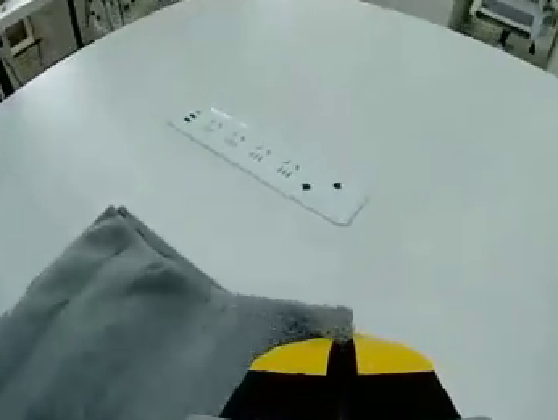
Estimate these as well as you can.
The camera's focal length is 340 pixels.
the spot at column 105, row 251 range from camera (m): 0.32
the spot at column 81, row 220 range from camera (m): 0.35
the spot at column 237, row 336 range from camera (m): 0.26
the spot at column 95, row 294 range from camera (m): 0.29
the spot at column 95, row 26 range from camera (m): 2.64
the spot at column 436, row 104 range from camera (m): 0.45
